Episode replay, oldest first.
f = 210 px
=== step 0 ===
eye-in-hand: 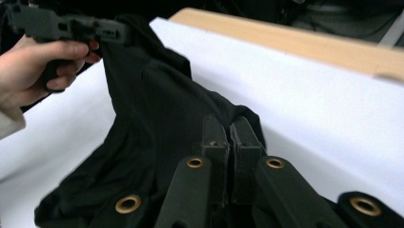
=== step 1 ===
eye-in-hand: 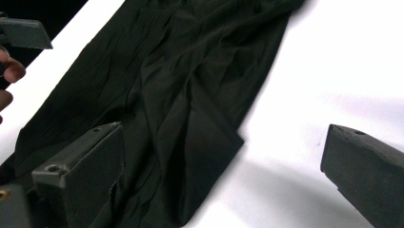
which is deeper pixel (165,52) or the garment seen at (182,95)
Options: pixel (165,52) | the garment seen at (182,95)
pixel (165,52)

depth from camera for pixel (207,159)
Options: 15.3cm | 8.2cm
15.3cm

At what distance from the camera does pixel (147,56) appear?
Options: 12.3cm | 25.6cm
25.6cm

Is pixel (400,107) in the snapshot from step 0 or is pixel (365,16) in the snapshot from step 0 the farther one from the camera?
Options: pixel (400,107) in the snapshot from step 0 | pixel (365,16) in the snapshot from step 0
pixel (365,16) in the snapshot from step 0

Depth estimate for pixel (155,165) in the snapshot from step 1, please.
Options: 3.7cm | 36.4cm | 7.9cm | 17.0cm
17.0cm

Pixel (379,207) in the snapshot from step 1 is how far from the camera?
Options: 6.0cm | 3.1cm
6.0cm

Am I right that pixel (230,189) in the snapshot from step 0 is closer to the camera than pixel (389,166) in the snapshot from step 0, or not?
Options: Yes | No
Yes

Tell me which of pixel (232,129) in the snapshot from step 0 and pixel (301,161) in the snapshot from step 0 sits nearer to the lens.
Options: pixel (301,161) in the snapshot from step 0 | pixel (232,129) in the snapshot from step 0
pixel (232,129) in the snapshot from step 0

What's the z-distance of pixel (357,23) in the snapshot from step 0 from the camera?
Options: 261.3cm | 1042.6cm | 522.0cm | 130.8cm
130.8cm

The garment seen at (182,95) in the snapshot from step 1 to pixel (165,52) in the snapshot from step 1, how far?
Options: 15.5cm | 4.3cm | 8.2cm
8.2cm

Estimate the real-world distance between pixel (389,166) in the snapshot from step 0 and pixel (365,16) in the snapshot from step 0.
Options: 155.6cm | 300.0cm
155.6cm

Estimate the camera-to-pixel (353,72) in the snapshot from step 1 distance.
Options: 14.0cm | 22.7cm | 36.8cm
14.0cm

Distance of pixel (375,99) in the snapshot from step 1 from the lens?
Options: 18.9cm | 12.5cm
12.5cm

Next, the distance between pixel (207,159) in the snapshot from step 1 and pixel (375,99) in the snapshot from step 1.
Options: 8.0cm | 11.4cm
11.4cm

